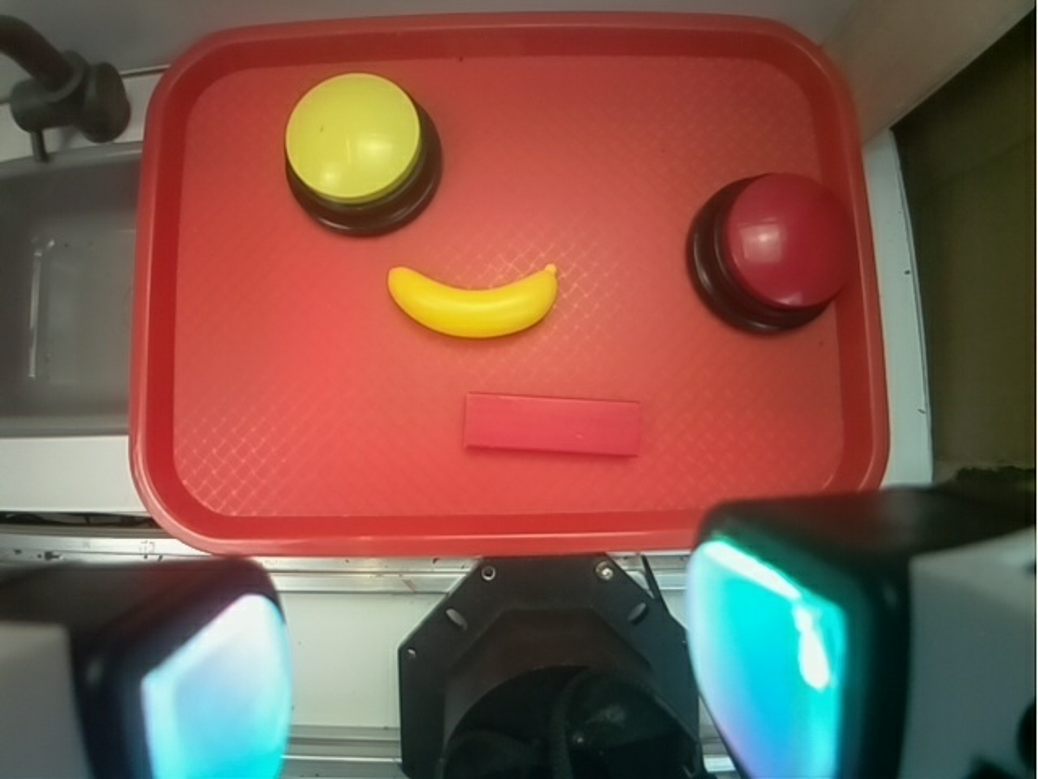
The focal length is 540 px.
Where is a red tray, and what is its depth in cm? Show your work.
Pixel: (683, 98)
Endpoints: (137, 285), (876, 285)
Size in the image = 876 − 137 = 739 px
Actual size ≈ 41.7 cm
Depth = focal length × actual size / size in the image = 540 × 41.7 / 739 = 30.5 cm
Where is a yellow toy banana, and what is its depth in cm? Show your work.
Pixel: (476, 302)
Endpoints: (396, 304), (555, 301)
Size in the image = √((555 − 396)² + (304 − 301)²) = 159 px
Actual size ≈ 8.5 cm
Depth = focal length × actual size / size in the image = 540 × 8.5 / 159 = 28.9 cm
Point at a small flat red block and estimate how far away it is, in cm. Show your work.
Pixel: (552, 427)
Endpoints: (464, 420), (640, 430)
Size in the image = √((640 − 464)² + (430 − 420)²) = 176 px
Actual size ≈ 9.4 cm
Depth = focal length × actual size / size in the image = 540 × 9.4 / 176 = 28.8 cm
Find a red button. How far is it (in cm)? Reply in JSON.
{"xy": [772, 250], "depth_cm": 27.3}
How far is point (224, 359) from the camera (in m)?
0.294
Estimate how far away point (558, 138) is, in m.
0.309
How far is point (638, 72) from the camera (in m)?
0.315
